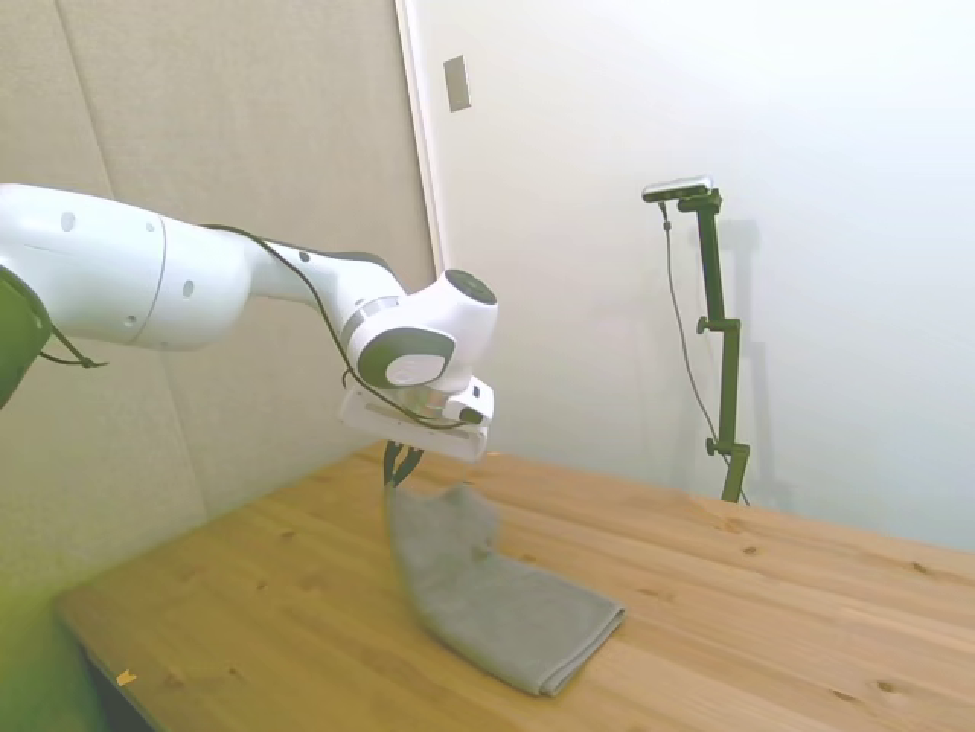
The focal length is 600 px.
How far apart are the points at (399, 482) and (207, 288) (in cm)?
45.9
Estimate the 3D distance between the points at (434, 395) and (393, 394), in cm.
6.7
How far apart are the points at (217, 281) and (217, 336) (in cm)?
5.2
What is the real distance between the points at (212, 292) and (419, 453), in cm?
41.2
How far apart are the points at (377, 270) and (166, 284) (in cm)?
27.1
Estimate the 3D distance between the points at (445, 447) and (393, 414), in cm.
8.5
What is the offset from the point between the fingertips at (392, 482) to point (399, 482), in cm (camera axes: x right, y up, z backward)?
1.3, 0.3, 1.6
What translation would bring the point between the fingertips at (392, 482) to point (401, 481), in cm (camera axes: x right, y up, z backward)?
1.6, 0.6, 1.8
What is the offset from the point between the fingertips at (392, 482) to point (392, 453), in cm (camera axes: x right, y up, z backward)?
0.8, 4.9, 4.7
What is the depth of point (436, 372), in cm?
67.6
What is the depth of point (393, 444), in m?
0.821
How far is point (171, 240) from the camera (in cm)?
46.2
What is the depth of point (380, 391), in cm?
76.3
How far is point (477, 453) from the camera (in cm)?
81.3
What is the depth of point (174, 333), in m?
0.476
